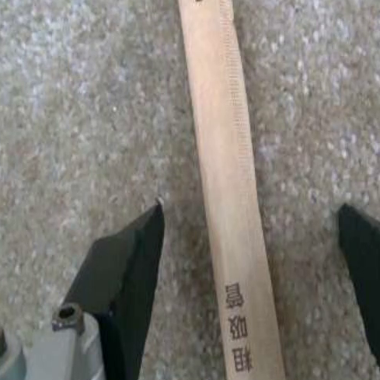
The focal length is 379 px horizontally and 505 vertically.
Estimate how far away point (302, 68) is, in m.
0.13
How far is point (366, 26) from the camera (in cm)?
12.7
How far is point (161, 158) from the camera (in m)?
0.14
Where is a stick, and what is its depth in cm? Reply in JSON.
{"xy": [232, 213], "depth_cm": 12.6}
